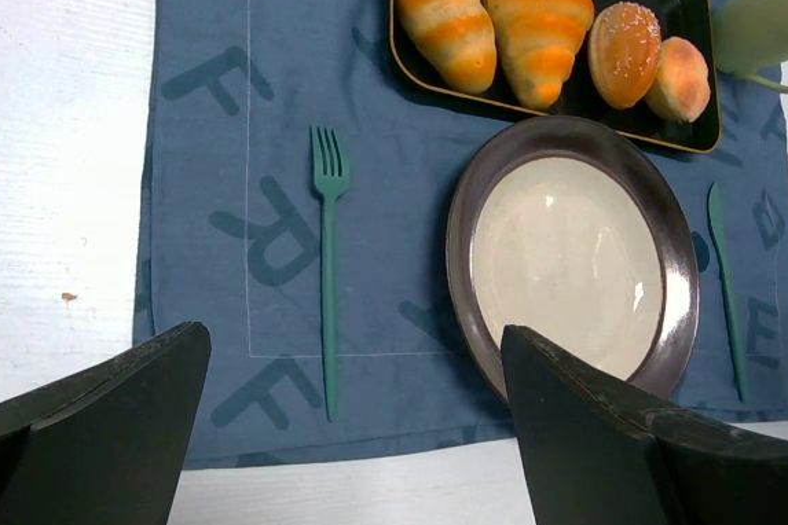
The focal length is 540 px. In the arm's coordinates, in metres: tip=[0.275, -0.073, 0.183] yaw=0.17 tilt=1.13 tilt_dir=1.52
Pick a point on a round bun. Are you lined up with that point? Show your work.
Round bun: pixel (625, 33)
Spot straight below the gripper: (237, 360)
Error right in the picture ≈ 0.259 m
Error up in the picture ≈ 0.243 m
Picture right, in the arm's axes = (cos(yaw), sin(yaw)) = (cos(0.17), sin(0.17)) = (0.986, 0.169)
Picture up, in the arm's axes = (-sin(yaw), cos(yaw)) = (-0.169, 0.986)
Move = error right × picture right + error up × picture up = 0.259 × (0.986, 0.169) + 0.243 × (-0.169, 0.986) = (0.214, 0.283) m
Goal = tip + move = (0.275, -0.073) + (0.214, 0.283) = (0.489, 0.210) m
Distance to move = √(0.214² + 0.283²) = 0.355 m
Lined up (within 0.02 m)? 0.355 ≥ 0.02, so no
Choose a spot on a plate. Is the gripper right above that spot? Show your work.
Plate: pixel (570, 246)
Spot straight below the gripper: (237, 360)
Error right in the picture ≈ 0.231 m
Error up in the picture ≈ 0.086 m
Picture right, in the arm's axes = (cos(yaw), sin(yaw)) = (cos(0.17), sin(0.17)) = (0.986, 0.169)
Picture up, in the arm's axes = (-sin(yaw), cos(yaw)) = (-0.169, 0.986)
Move = error right × picture right + error up × picture up = 0.231 × (0.986, 0.169) + 0.086 × (-0.169, 0.986) = (0.213, 0.124) m
Goal = tip + move = (0.275, -0.073) + (0.213, 0.124) = (0.488, 0.051) m
Distance to move = √(0.213² + 0.124²) = 0.246 m
Lined up (within 0.02 m)? 0.246 ≥ 0.02, so no
